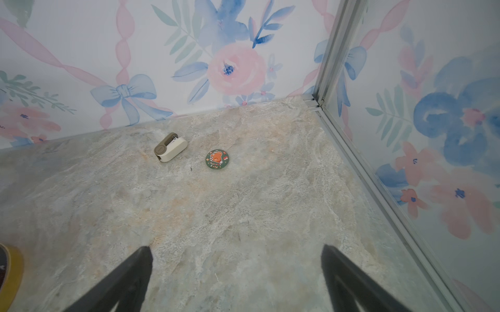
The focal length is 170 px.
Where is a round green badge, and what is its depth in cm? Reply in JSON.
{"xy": [216, 159], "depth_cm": 36.7}
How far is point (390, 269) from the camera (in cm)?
24.8
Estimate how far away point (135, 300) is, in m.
0.069
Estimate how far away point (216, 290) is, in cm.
24.7
